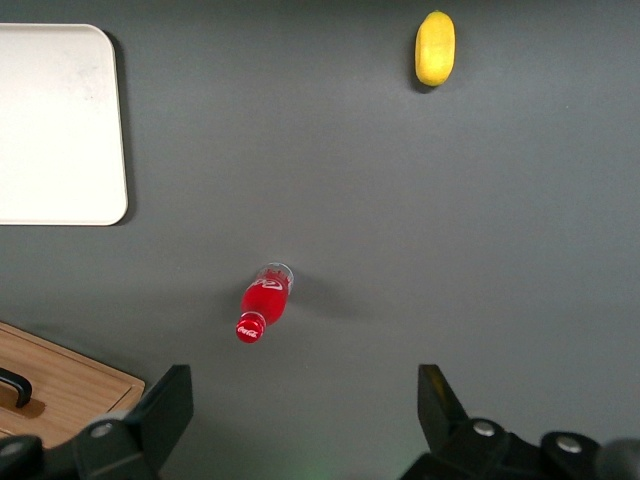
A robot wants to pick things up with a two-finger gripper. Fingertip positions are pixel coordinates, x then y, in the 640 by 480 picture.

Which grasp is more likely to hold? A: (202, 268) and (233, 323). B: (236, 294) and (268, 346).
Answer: B

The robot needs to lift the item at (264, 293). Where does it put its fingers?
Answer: [[239, 301], [272, 334]]

